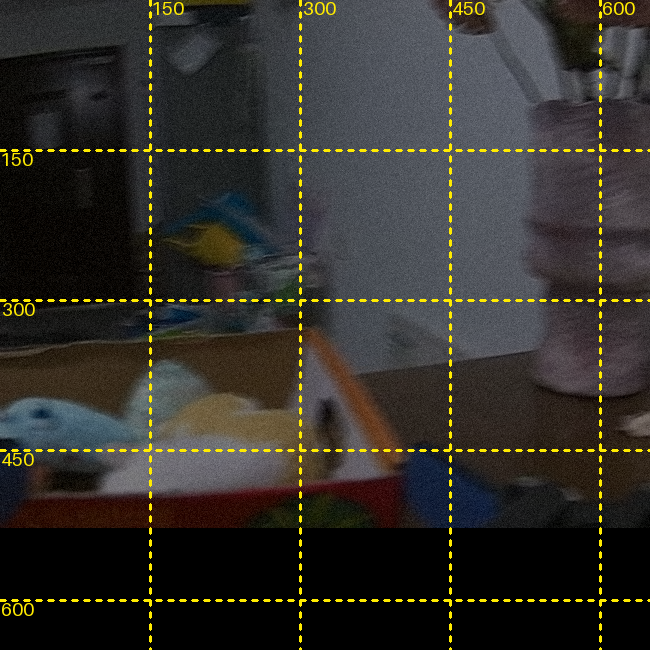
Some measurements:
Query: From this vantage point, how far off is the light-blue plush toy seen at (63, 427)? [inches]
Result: roughly 11.0 in
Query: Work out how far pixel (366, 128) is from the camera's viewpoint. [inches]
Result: roughly 62.2 in
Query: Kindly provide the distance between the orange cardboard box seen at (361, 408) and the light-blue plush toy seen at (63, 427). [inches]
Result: roughly 6.3 in
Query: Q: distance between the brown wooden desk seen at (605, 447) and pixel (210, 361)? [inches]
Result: roughly 11.6 in
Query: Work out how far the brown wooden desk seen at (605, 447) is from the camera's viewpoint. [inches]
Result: roughly 14.1 in
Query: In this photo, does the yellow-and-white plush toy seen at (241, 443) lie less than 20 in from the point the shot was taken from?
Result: yes
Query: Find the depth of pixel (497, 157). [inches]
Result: roughly 39.0 in
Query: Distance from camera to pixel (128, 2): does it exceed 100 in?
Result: yes
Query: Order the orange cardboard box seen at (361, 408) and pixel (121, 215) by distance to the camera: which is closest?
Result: the orange cardboard box seen at (361, 408)
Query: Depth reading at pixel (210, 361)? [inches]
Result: roughly 16.1 in
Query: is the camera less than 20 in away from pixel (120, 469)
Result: yes
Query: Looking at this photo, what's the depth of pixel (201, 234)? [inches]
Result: roughly 101.9 in
